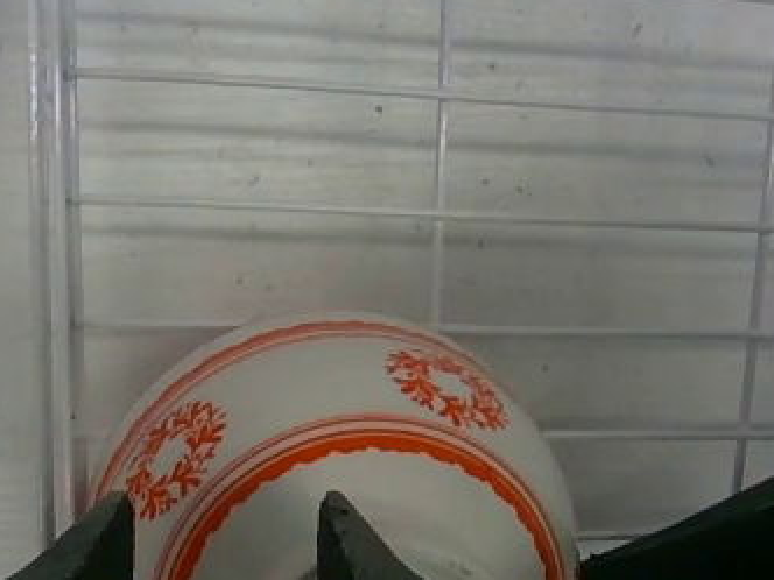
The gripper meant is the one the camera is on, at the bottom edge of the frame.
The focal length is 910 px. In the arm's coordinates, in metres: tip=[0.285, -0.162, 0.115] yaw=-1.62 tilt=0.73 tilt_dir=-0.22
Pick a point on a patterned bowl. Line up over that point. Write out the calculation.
Patterned bowl: at (362, 406)
Going straight down, the gripper lands at: (208, 536)
Error right in the picture ≈ 0.029 m
Error up in the picture ≈ 0.022 m
Picture right, in the arm's axes = (cos(yaw), sin(yaw)) = (cos(-1.62), sin(-1.62)) = (-0.049, -0.999)
Picture up, in the arm's axes = (-sin(yaw), cos(yaw)) = (0.999, -0.049)
Move = error right × picture right + error up × picture up = 0.029 × (-0.049, -0.999) + 0.022 × (0.999, -0.049) = (0.021, -0.030) m
Goal = tip + move = (0.285, -0.162) + (0.021, -0.030) = (0.306, -0.192) m
Length of the move = √(0.021² + (-0.030)²) = 0.037 m
Lined up already (within 0.02 m)? 0.037 ≥ 0.02, so no
